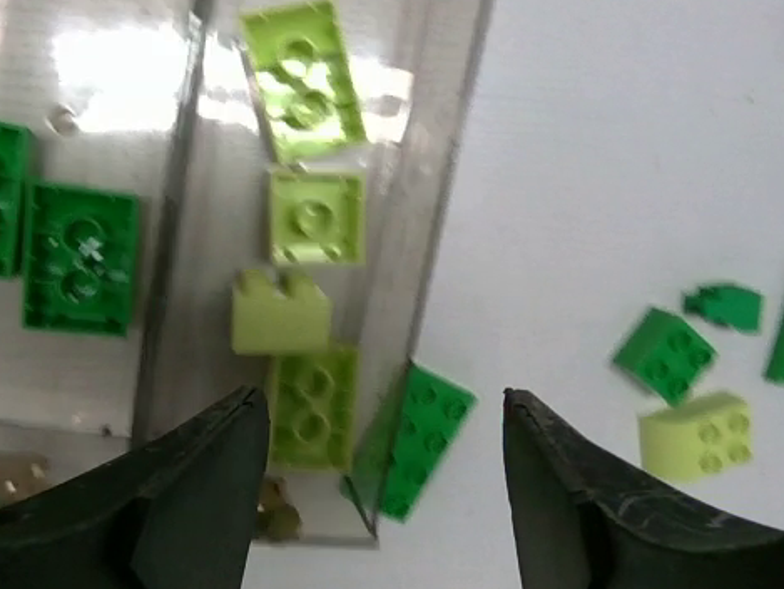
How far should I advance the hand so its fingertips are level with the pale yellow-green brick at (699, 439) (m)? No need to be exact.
0.07 m
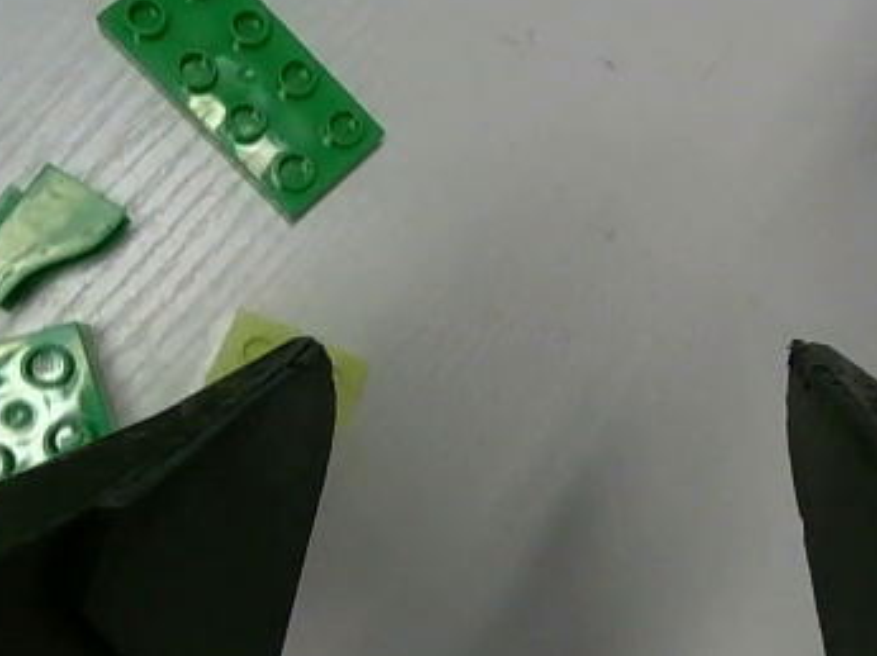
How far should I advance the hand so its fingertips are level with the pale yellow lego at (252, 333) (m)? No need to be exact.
0.04 m
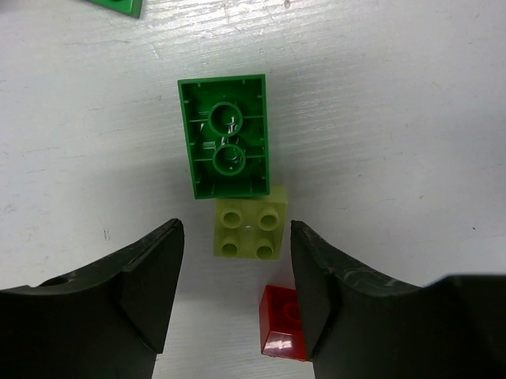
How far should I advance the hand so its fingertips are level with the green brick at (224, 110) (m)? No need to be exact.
0.02 m
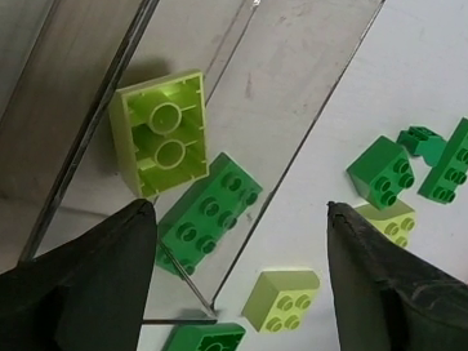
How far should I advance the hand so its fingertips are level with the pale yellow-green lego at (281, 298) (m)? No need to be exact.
0.04 m
